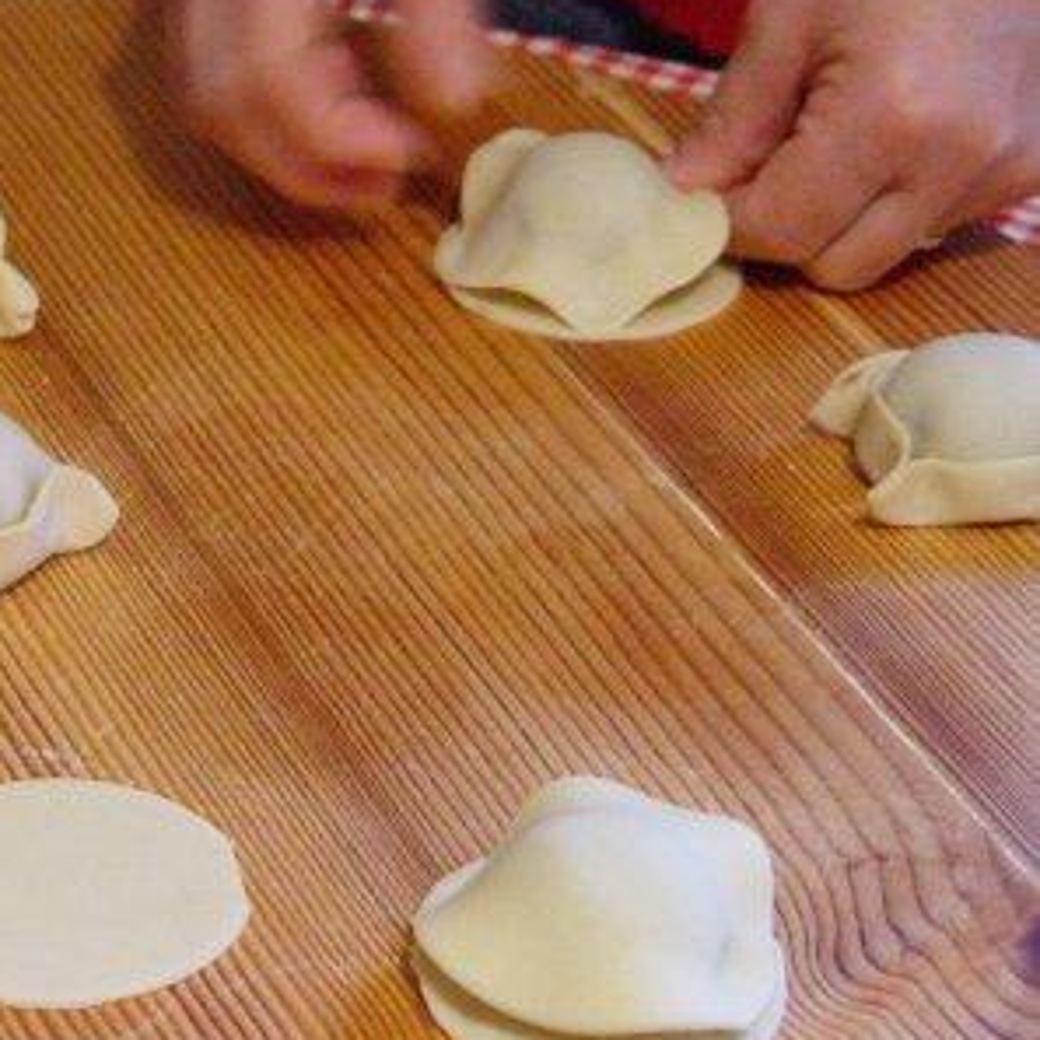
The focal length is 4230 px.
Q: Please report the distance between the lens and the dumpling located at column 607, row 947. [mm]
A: 822 mm
